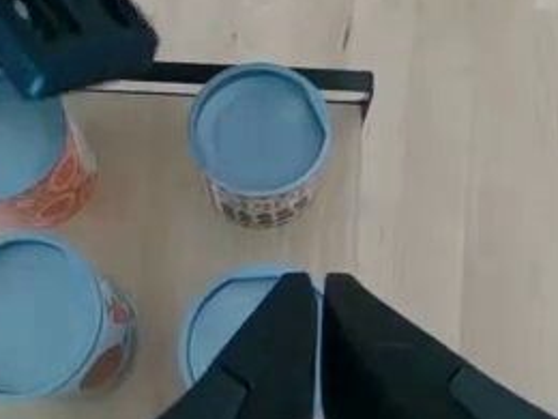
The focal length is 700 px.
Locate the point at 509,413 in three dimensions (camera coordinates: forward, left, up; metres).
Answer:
(0.066, -0.021, -0.019)

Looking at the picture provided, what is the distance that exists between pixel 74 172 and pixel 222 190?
77mm

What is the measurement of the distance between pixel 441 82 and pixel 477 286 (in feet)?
0.52

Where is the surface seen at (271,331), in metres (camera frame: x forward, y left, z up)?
(0.083, 0.001, -0.014)

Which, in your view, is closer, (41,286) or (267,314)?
(267,314)

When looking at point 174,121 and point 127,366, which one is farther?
point 174,121

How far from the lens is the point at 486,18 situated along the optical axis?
0.56 meters

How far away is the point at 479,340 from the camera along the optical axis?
489 millimetres

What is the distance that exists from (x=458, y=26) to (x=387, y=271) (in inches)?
8.14

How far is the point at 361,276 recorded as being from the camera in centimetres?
50.1

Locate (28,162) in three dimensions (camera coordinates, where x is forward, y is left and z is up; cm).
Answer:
(31.2, 11.5, 2.2)

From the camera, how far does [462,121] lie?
53.4cm

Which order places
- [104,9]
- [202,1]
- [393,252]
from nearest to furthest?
[104,9]
[393,252]
[202,1]

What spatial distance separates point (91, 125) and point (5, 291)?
0.13 m

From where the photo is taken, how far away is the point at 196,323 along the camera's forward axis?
0.876ft

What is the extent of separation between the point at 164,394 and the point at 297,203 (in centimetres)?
11.3

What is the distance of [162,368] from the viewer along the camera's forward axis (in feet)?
1.11

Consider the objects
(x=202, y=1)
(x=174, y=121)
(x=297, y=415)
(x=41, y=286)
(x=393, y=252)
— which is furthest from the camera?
(x=202, y=1)

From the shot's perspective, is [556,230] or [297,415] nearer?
[297,415]

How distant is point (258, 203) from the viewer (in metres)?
0.32

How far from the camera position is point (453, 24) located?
0.56 meters

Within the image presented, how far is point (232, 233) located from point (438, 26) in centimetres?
29.5

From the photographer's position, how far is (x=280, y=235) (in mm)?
357
